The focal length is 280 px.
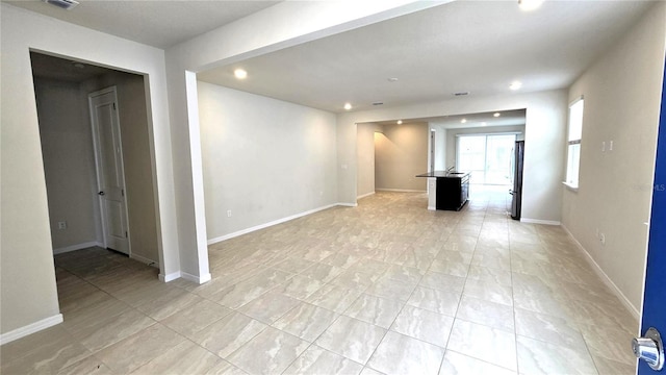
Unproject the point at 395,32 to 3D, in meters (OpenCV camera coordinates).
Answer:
(0.62, -1.51, 2.77)

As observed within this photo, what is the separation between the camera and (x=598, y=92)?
3.51 m

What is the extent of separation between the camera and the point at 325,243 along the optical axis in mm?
4637

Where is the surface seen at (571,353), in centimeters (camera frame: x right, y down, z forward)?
(168, 117, 199)

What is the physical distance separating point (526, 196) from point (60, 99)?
8291mm

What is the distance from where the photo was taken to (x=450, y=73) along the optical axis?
13.6 ft

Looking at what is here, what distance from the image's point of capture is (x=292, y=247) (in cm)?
444

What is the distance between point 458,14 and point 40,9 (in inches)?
136

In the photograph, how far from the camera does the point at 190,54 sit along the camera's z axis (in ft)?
9.59

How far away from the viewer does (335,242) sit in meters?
4.68

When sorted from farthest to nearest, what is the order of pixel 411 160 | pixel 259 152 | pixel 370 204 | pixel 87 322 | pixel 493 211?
pixel 411 160 > pixel 370 204 > pixel 493 211 > pixel 259 152 > pixel 87 322

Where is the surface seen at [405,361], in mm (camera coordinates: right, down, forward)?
(498, 1201, 1950)

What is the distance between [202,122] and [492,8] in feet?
13.3

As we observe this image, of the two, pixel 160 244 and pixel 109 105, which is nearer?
pixel 160 244

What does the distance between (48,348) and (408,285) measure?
3.14 metres

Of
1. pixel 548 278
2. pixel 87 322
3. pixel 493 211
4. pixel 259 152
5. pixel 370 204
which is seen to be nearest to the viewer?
pixel 87 322

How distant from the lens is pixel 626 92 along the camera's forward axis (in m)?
2.73

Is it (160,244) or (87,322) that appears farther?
(160,244)

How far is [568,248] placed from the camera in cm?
415

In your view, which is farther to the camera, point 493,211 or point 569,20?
point 493,211

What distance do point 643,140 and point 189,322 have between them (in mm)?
4128

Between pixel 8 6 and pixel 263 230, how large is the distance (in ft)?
13.6

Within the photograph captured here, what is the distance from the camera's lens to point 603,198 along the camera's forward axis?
10.5 feet
